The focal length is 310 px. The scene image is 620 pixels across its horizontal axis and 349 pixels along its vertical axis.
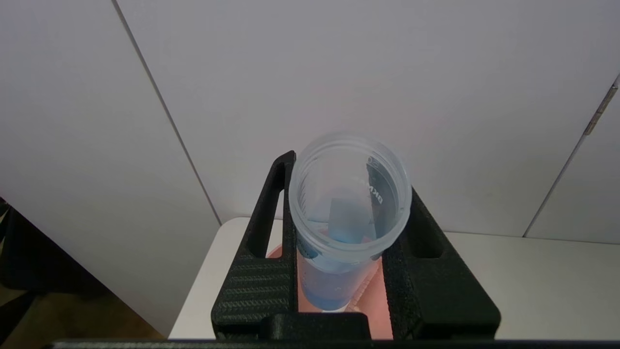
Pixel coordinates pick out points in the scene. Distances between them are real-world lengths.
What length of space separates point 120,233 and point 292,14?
49.1cm

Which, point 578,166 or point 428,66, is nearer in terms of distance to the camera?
point 428,66

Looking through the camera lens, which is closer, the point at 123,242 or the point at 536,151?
the point at 536,151

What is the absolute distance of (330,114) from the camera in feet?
0.984

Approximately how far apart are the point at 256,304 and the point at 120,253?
2.117 feet

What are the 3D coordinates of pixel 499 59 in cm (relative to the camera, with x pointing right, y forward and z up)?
(14.9, 24.0, 8.7)

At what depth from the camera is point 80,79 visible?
314mm

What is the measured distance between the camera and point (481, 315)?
0.064m

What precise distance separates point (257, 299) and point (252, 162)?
302 mm

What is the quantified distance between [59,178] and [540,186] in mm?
612

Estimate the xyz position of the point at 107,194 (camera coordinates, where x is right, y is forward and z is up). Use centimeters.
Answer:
(-29.6, 46.0, -3.3)

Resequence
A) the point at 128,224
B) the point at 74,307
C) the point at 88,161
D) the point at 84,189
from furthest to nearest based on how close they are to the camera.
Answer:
the point at 74,307 > the point at 128,224 > the point at 84,189 > the point at 88,161

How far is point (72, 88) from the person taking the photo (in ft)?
1.061

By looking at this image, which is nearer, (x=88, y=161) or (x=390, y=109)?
(x=390, y=109)

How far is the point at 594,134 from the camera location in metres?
0.269

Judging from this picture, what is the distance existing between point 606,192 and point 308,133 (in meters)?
0.302

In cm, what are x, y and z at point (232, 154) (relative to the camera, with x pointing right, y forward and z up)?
(-8.6, 35.9, 2.0)

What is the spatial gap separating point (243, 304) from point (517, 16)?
0.856 ft

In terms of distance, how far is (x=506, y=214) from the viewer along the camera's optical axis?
0.352 meters

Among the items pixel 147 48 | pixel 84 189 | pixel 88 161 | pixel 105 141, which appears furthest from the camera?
pixel 84 189

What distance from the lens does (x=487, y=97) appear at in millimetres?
263

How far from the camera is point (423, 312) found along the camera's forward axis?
65 millimetres

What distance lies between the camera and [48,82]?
12.66 inches
